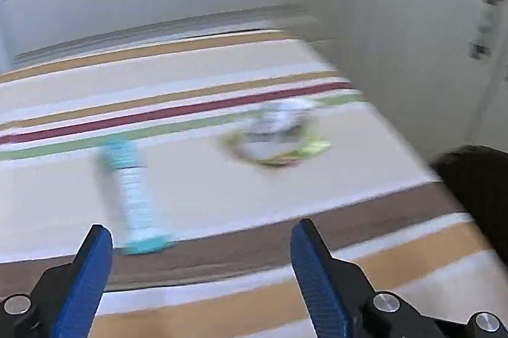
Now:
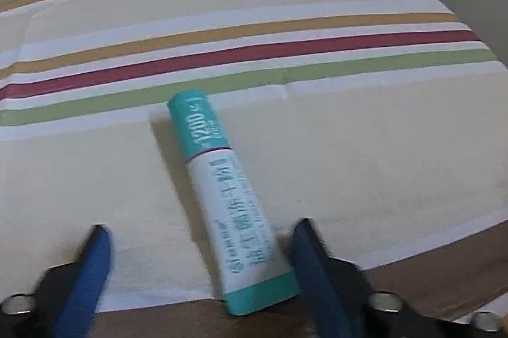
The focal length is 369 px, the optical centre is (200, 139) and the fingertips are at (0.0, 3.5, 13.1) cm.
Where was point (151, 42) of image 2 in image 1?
[119, 105]
